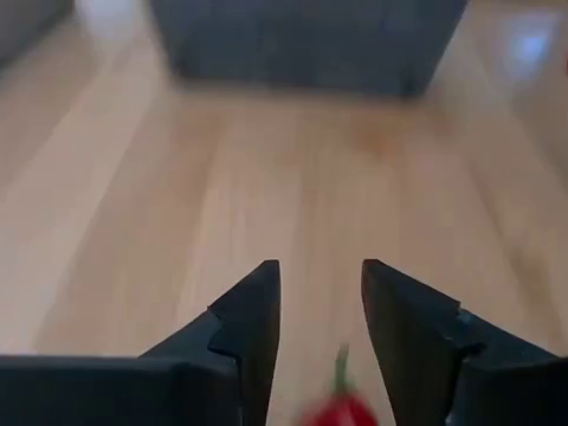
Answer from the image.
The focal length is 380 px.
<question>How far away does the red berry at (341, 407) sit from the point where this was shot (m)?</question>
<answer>0.123</answer>
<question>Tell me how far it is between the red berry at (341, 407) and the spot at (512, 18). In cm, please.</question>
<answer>39.5</answer>
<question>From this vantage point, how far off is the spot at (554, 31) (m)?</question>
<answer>0.345</answer>
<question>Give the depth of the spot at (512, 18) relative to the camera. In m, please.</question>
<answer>0.360</answer>
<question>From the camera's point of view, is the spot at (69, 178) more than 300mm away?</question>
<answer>no</answer>
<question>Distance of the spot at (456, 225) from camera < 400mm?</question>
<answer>yes</answer>
